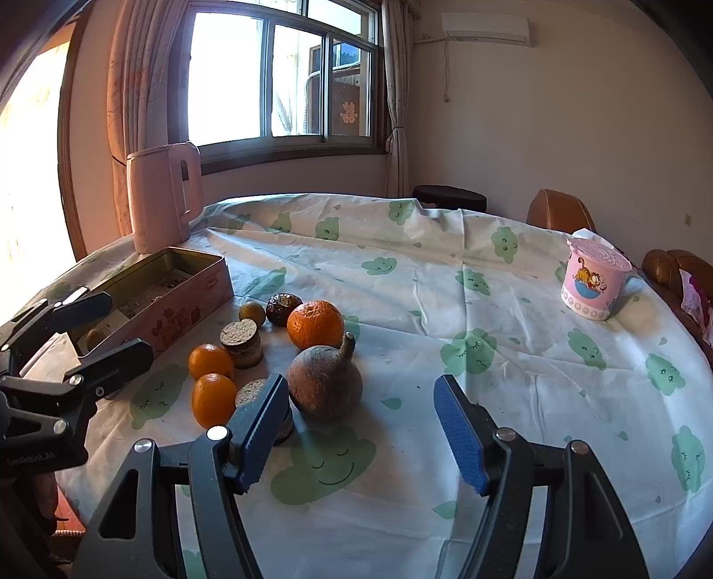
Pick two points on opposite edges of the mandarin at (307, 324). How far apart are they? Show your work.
Physical span ~ 4.7 cm
Edge pixels: (286, 326), (343, 323)
Span in pixels = sqrt((343 - 286)**2 + (326 - 323)**2) = 57 px
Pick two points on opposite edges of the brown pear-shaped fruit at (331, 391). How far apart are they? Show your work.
Physical span ~ 4.8 cm
Edge pixels: (314, 346), (343, 419)
Span in pixels = sqrt((343 - 314)**2 + (419 - 346)**2) = 79 px
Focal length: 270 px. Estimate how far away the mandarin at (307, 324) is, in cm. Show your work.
Distance from the camera = focal length * physical span / span in pixels = 270 * 4.7 / 57 = 22.3 cm
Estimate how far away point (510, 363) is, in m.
0.21
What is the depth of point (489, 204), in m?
2.12
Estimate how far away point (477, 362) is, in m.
0.21
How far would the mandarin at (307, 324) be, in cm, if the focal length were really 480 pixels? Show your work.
Distance from the camera = focal length * physical span / span in pixels = 480 * 4.7 / 57 = 39.6 cm
